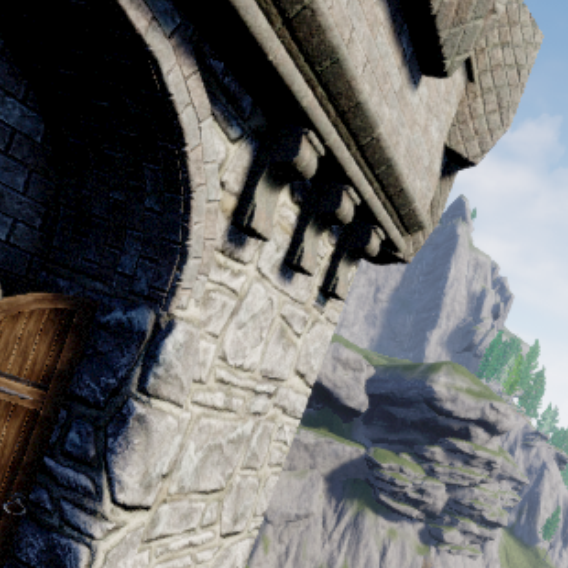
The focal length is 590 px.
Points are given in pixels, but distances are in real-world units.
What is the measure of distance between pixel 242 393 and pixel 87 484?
5.93 feet

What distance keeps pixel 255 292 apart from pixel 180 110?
1.88 meters

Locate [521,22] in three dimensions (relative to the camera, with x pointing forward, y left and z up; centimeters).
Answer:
(746, -283, 300)

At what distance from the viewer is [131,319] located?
4.36 metres

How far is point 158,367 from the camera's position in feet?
13.7

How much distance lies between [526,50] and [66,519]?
282 inches

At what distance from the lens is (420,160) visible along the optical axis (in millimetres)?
6609

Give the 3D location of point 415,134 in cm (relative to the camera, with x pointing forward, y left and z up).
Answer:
(624, -134, 145)

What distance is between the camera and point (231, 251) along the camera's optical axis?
482 cm

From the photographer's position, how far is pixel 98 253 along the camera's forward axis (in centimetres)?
461

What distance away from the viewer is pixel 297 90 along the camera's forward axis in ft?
14.0

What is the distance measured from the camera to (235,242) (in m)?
4.84

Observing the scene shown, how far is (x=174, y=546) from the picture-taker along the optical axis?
5.22 metres

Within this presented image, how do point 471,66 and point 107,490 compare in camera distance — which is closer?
point 107,490

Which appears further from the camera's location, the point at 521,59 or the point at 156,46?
the point at 521,59

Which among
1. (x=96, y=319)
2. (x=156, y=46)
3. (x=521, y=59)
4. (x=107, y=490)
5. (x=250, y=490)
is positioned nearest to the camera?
(x=156, y=46)

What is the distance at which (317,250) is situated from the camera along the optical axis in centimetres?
616

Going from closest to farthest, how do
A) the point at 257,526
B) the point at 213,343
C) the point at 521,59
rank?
the point at 213,343
the point at 257,526
the point at 521,59

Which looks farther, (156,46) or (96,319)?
(96,319)

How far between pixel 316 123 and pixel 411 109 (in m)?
1.74

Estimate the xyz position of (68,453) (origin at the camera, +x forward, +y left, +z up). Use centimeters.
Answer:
(428, 159, -127)

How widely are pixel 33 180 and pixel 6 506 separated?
2418 mm

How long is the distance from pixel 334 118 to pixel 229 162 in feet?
3.20
